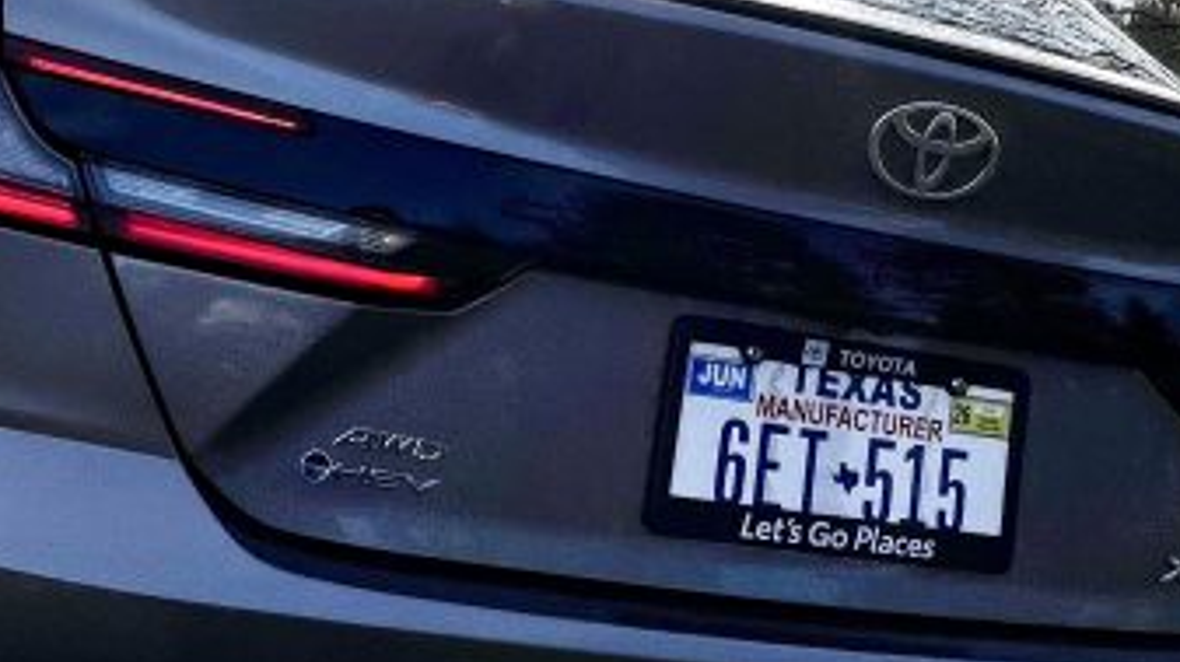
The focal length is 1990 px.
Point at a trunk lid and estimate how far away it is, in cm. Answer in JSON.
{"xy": [681, 253], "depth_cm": 181.3}
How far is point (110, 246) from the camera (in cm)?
174.2
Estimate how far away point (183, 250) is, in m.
1.738
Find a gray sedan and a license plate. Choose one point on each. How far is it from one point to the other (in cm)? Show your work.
Gray sedan: pixel (561, 429), depth ≈ 178.3 cm
License plate: pixel (838, 446), depth ≈ 185.6 cm
Gap in the image plane ≈ 25.8 cm
Depth gap = 185.6 − 178.3 = 7.3 cm
Total distance = √(gap in the image plane² + depth gap²) = √(25.8² + 7.3²) = 26.8 cm
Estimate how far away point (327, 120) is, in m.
1.766
